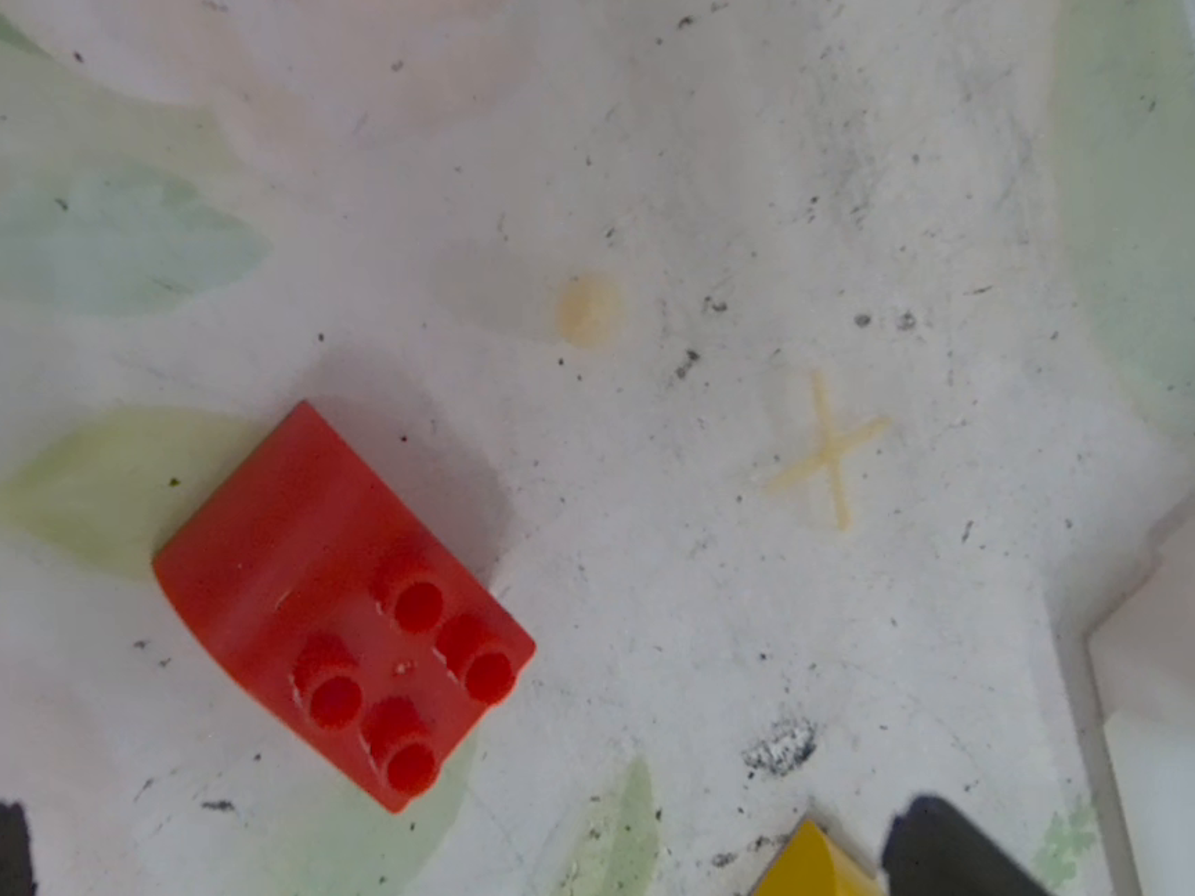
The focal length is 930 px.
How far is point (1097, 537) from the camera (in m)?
0.223
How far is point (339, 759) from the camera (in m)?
0.134
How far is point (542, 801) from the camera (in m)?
0.172
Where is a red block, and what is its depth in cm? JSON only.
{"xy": [325, 598], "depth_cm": 13.0}
